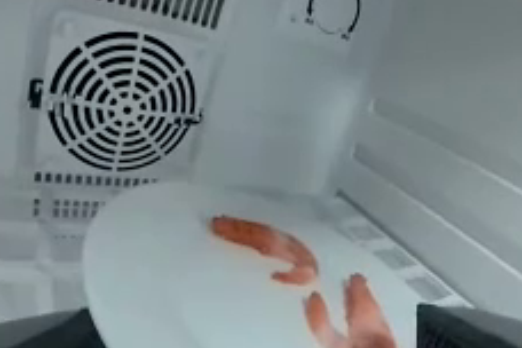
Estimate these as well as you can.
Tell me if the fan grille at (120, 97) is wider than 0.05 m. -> Yes.
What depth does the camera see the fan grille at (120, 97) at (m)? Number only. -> 0.171
